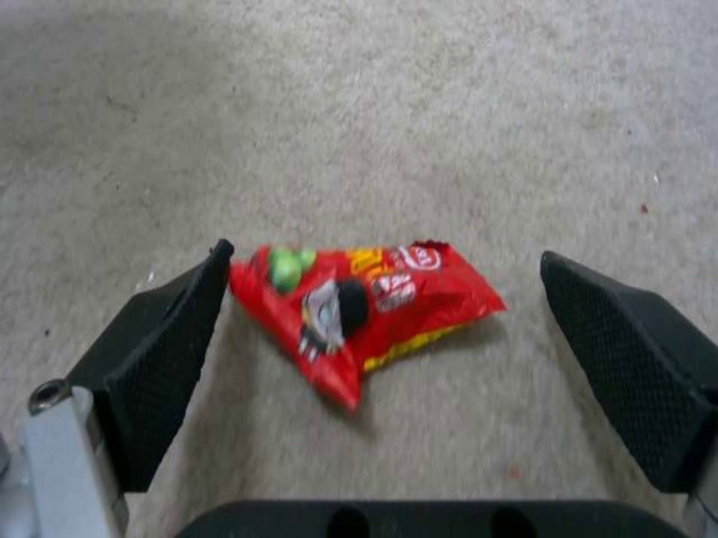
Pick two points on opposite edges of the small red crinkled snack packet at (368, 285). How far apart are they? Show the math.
Real size ≈ 5.6 cm
Edge pixels: (280, 345), (435, 240)
Size in the image = √((435 − 280)² + (345 − 240)²) = 187 px
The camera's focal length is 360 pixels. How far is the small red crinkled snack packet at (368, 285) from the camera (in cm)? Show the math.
Distance = focal length × real size / size in the image = 360 × 5.6 / 187 = 10.8 cm
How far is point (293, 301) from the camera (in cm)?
11.0
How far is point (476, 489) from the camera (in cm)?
9.5
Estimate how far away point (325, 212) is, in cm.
14.5
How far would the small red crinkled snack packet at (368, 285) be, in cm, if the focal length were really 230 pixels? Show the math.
Distance = focal length × real size / size in the image = 230 × 5.6 / 187 = 6.9 cm
